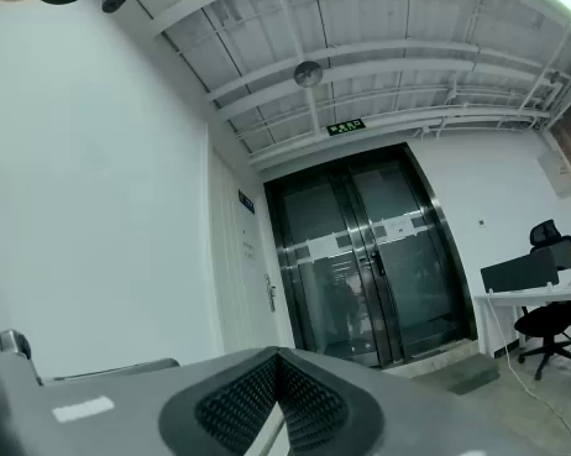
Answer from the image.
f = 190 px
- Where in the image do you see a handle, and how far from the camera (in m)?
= (271, 294), 1.56 m
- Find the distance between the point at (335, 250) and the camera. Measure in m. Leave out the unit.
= 1.99
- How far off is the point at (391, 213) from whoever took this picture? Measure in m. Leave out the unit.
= 1.95
